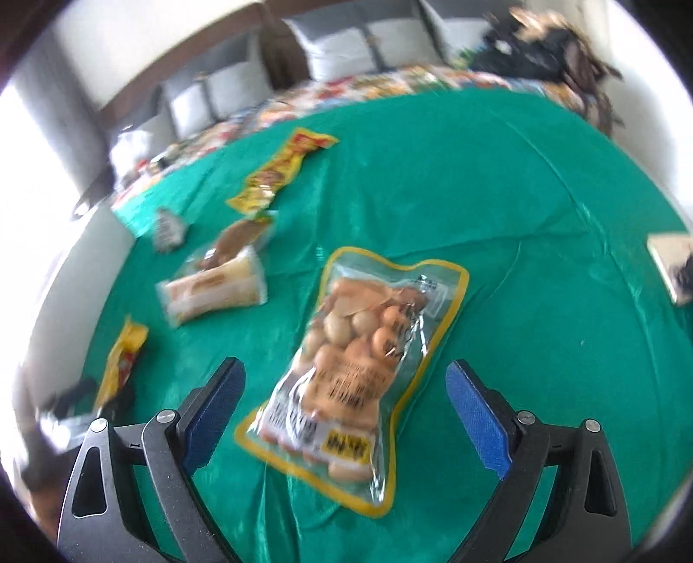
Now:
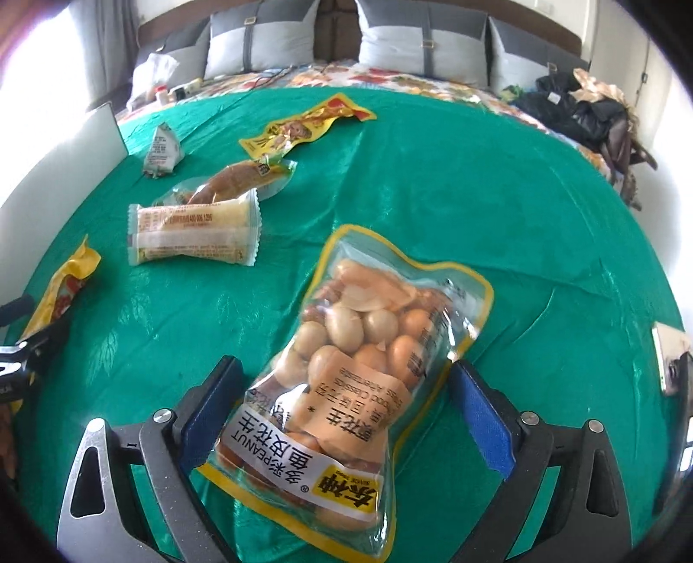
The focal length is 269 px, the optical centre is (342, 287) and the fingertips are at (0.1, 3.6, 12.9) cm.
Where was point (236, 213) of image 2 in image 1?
[240, 268]
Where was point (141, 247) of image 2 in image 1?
[177, 313]
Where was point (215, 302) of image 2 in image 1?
[245, 337]
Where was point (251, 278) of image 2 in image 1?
[267, 312]
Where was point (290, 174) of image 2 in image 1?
[275, 221]
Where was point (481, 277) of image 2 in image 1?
[455, 264]
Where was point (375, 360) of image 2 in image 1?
[359, 349]
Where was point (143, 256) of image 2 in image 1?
[180, 319]
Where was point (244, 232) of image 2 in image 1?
[251, 280]
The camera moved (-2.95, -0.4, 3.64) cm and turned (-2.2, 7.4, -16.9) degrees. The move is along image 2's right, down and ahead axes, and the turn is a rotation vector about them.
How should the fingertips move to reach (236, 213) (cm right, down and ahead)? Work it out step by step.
Match in image 1: (240, 268)
Lens distortion: too large to triangulate
Depth by eye ≈ 13.8 cm
Right of the camera ≈ -5.9 cm
Down from the camera ≈ -4.1 cm
From the fingertips = (right, down, depth) - fingertips = (-5.9, -4.1, 13.8) - (0.1, 3.6, 12.9) = (-6.0, -7.7, 0.9) cm
Between the fingers? no
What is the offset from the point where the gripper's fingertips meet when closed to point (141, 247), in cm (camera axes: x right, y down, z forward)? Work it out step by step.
Match in image 1: (177, 313)
Lens distortion: too large to triangulate
Depth by eye ≈ 14.4 cm
Right of the camera ≈ -13.7 cm
Down from the camera ≈ -2.7 cm
From the fingertips = (right, down, depth) - fingertips = (-13.7, -2.7, 14.4) - (0.1, 3.6, 12.9) = (-13.8, -6.3, 1.5) cm
Between the fingers? no
